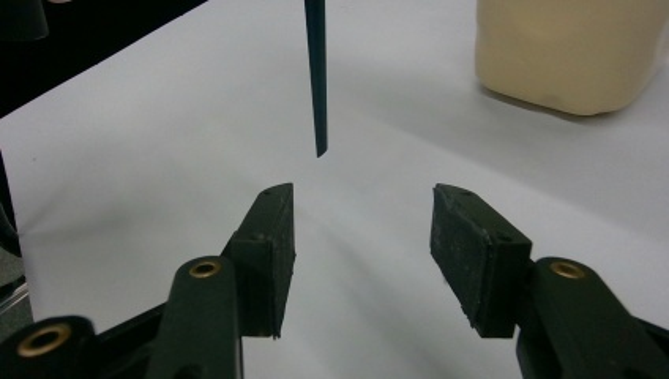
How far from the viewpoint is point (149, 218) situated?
222 mm

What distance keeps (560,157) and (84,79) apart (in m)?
0.49

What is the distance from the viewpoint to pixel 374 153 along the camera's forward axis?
207 millimetres

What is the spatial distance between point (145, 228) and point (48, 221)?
0.308 ft

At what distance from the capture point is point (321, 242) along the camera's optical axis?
0.18 m

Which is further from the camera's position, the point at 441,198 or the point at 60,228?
the point at 60,228

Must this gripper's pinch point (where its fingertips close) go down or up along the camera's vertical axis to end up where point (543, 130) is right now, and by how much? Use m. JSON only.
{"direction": "up", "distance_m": 0.038}

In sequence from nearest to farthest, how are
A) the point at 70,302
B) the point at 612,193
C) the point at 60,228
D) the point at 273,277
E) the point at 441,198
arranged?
the point at 273,277, the point at 441,198, the point at 612,193, the point at 70,302, the point at 60,228

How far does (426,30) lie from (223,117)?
0.18m

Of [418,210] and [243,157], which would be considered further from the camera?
[243,157]

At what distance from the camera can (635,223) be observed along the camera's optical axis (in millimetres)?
142

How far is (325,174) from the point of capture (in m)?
0.21

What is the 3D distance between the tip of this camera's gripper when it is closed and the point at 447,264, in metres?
0.03

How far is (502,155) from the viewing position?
182mm

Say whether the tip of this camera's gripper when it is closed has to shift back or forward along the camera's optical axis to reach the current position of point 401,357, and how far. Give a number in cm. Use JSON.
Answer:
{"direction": "forward", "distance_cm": 2.0}

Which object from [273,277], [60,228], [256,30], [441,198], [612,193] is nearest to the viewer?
[273,277]

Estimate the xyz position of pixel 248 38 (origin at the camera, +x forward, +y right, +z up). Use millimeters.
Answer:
(363, -91, 159)

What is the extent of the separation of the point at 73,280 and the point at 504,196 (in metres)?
0.25

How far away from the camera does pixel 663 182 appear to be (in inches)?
5.92

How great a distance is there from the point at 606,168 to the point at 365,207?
11.7cm

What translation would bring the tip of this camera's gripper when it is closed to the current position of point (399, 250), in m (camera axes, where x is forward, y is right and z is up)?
(0.050, 0.022, -0.022)

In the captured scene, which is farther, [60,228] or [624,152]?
[60,228]

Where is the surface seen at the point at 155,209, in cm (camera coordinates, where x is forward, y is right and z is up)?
(22.6, -11.8, -1.3)

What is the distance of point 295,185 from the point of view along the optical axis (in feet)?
0.68

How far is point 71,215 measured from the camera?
24.6cm

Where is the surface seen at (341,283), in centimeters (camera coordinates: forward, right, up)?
(15.9, 0.4, -4.4)

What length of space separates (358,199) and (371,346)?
0.08 metres
